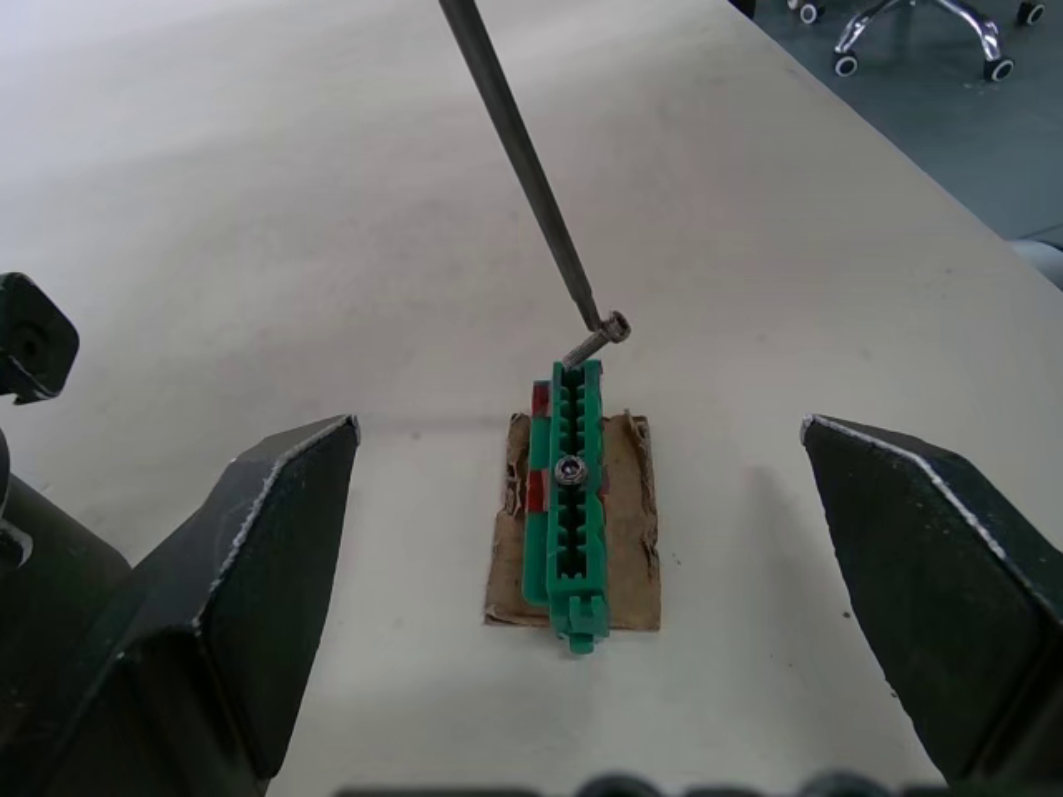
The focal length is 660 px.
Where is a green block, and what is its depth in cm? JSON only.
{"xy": [567, 513], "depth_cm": 10.4}
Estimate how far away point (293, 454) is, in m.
0.078
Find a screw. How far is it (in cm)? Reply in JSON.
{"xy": [615, 331], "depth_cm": 11.1}
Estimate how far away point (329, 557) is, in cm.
8.9
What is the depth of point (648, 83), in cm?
22.3
